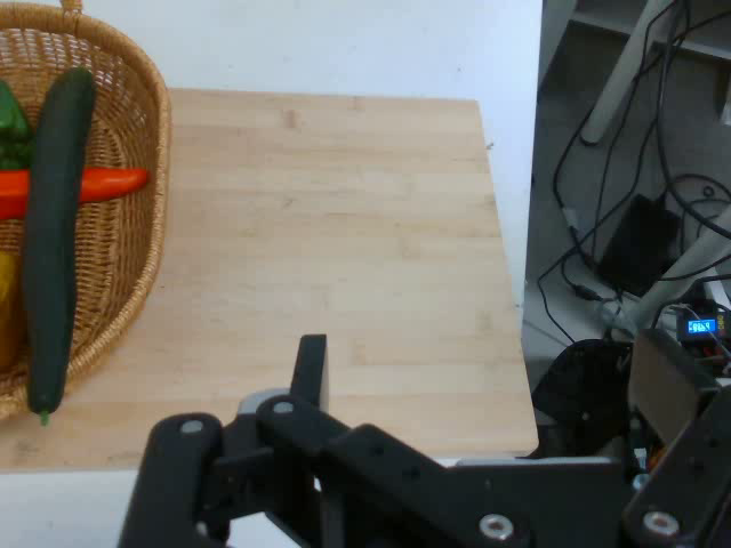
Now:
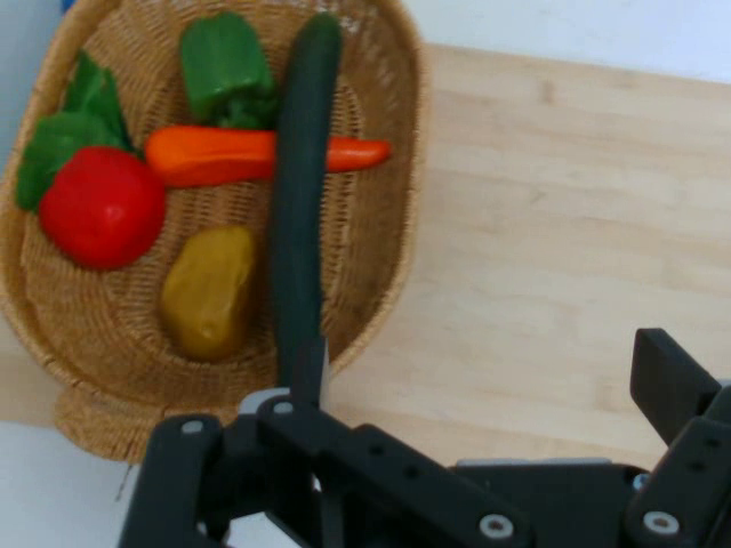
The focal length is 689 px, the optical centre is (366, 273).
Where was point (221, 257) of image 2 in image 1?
out of view
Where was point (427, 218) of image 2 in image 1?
[192, 231]
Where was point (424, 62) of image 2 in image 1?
[162, 94]
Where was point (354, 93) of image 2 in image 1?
[115, 133]
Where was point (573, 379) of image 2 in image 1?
[331, 345]
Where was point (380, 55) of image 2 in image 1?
[134, 98]
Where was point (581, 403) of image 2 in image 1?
[339, 363]
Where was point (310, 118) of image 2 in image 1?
[59, 148]
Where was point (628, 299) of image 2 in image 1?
[372, 274]
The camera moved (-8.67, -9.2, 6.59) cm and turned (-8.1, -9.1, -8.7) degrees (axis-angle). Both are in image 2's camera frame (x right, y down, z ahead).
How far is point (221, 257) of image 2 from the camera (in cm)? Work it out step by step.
Match in image 1: out of view, so can't triangulate
Estimated depth ≈ 44.6 cm
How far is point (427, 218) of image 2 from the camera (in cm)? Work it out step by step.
Match in image 1: (192, 231)
Lens distortion: small
Corrected for the turn = (192, 231) rotated by (8.1, 9.1, 8.7) degrees = (318, 117)
Parallax in x = 318 - 427 = -109 px
Pixels from centre = 318 - 366 = -48 px
Depth = (focal length * move right - pixels from centre * move ahead) / parallax = (689 * (-8.67) - (-48) * 6.59) / (-109) = (-5973.63 - (-316.32)) / (-109) = -5657.31 / (-109) = 51.9 cm
